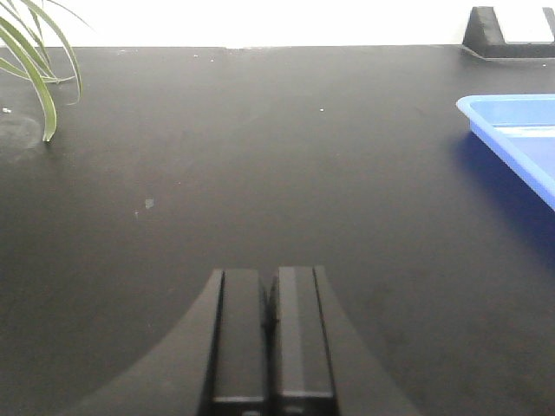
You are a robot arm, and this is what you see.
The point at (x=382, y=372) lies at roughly 7 centimeters from the camera.
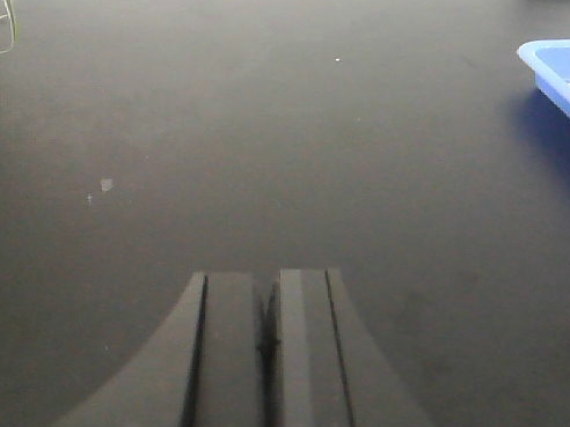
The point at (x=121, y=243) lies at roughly 33 centimeters from the camera.
